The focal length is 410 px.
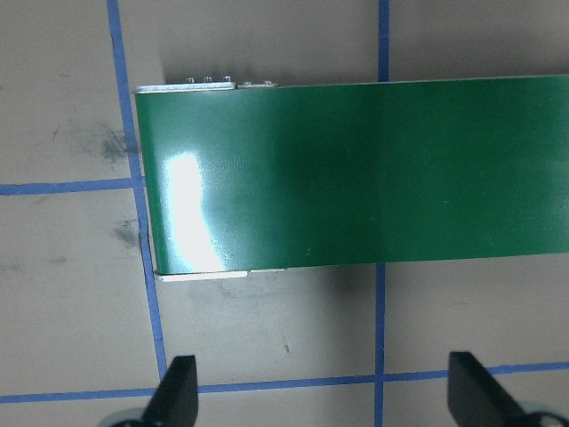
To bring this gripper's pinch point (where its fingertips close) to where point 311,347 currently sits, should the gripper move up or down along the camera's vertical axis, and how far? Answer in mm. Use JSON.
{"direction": "down", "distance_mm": 91}

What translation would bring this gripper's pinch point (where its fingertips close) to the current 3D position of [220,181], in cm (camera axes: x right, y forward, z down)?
(-6.8, 18.2, -8.4)

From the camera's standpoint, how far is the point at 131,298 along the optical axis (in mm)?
434

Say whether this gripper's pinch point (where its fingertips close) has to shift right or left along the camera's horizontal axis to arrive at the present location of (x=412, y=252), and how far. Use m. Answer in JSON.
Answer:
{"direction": "right", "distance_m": 0.096}

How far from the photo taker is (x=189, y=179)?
0.341 meters

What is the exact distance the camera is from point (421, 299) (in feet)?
1.467

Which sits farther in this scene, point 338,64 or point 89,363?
point 89,363

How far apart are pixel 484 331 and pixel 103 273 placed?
41.8 cm

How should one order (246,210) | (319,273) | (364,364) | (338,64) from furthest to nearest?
(364,364) → (319,273) → (338,64) → (246,210)

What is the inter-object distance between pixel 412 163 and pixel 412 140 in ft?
0.063

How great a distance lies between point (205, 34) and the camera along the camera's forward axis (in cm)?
37.4

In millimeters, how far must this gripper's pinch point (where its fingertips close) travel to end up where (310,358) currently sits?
318

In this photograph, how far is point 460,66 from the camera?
390mm

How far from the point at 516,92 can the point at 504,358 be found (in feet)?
0.996

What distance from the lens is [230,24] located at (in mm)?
373

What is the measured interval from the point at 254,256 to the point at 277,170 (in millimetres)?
77

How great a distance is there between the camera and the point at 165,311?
43.9 centimetres

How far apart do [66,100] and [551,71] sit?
463 millimetres

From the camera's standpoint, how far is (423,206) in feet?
1.159

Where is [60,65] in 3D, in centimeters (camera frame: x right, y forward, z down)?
(-20.9, 37.6, -13.5)

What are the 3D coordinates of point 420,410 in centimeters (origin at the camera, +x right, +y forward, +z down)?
(15.5, 48.3, 23.3)

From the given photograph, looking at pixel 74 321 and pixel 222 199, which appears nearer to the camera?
pixel 222 199

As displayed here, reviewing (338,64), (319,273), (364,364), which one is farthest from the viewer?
(364,364)

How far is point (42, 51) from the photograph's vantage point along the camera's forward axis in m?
0.372

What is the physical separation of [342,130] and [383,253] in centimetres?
11.3

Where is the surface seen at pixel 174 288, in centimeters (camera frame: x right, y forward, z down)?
(-12.0, 43.3, 8.0)
